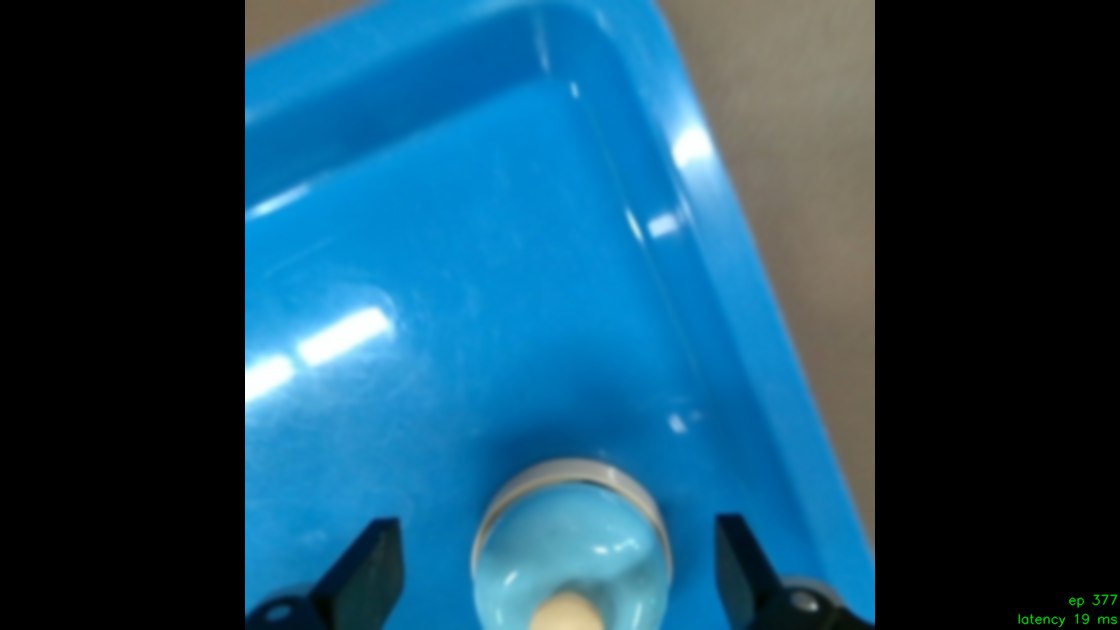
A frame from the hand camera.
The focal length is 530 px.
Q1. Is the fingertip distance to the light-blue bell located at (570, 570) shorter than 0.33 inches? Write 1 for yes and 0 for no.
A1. 0

